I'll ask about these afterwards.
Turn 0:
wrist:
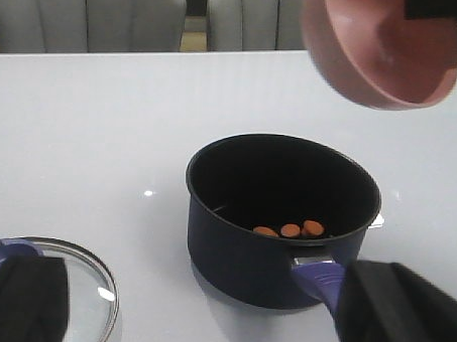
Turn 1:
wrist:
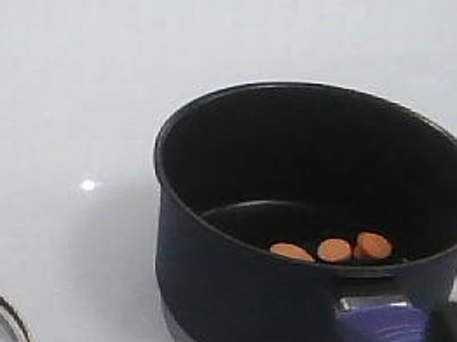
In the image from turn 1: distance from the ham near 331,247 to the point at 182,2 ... 36.4 cm.
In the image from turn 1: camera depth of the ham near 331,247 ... 51.5 cm.
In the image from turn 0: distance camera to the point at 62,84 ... 76.5 cm.
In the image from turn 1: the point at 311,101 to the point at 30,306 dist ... 19.8 cm.
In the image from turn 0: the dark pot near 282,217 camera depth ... 53.6 cm.
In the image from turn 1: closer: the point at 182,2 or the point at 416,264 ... The point at 416,264.
